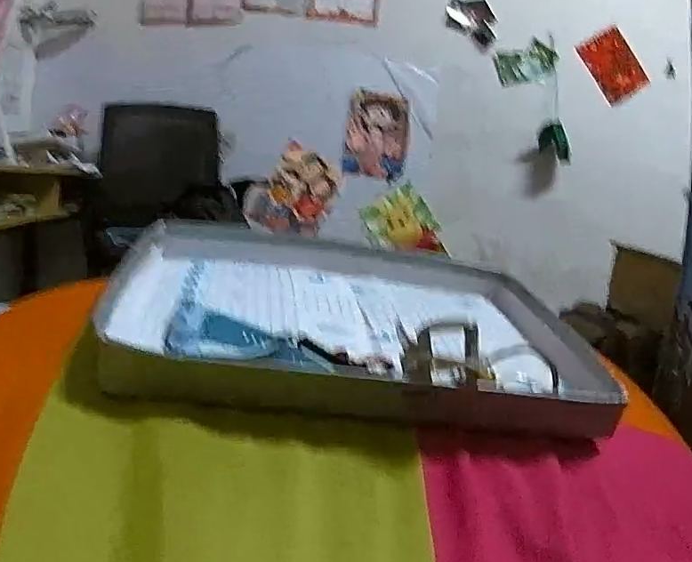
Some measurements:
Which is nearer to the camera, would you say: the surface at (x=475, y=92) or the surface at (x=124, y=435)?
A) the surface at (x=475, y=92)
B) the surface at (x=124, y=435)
B) the surface at (x=124, y=435)
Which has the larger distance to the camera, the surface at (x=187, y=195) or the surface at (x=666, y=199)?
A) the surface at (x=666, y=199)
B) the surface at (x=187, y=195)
A) the surface at (x=666, y=199)
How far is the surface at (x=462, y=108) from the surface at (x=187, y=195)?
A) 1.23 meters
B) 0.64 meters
A) 1.23 meters
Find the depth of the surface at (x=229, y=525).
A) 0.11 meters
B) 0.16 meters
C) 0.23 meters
C) 0.23 meters
